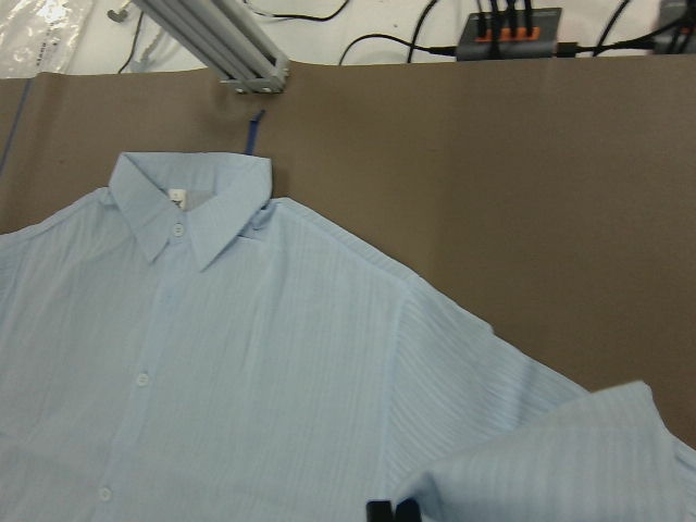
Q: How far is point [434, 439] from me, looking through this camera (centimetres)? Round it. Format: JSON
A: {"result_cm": 36}
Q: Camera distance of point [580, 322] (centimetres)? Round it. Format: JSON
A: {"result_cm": 34}
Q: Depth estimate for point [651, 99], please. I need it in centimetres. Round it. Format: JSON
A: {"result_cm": 35}
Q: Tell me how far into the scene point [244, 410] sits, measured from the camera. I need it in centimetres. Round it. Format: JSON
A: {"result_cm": 42}
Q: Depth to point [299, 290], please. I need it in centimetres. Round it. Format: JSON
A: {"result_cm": 43}
